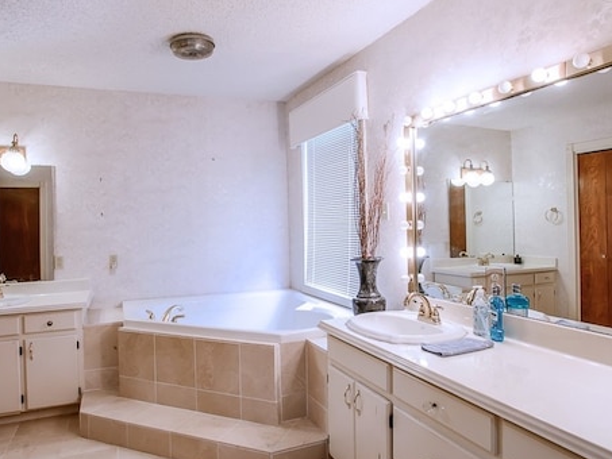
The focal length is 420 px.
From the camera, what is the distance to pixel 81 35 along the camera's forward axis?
8.11ft

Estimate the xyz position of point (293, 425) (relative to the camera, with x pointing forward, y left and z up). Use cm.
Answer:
(243, 7, -113)

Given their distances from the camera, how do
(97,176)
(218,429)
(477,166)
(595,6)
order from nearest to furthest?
(595,6)
(477,166)
(218,429)
(97,176)

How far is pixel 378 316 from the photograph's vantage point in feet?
7.06

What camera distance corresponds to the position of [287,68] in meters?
3.14

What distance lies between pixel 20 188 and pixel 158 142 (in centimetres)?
115

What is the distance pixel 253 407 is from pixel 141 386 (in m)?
0.83

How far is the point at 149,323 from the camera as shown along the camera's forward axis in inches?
111

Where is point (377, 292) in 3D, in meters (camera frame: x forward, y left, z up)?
(2.53, -0.42, -0.37)

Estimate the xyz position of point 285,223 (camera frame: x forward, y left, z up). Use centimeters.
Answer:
(413, 21, 6)

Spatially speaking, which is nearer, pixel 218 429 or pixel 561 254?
pixel 561 254

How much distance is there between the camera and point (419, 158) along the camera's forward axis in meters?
2.37

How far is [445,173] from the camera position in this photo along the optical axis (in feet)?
7.35

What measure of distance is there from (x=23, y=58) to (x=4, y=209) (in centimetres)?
120

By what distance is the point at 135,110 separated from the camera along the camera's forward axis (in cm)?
360

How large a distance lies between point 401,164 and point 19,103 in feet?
9.95

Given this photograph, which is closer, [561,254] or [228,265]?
[561,254]

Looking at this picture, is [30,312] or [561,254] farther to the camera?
[30,312]

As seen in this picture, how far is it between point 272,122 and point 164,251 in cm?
159

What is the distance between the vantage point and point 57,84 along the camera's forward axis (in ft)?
10.8

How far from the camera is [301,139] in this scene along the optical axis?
3.51 metres

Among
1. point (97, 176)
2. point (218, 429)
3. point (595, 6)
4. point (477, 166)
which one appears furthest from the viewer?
point (97, 176)

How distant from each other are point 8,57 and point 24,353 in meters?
2.01
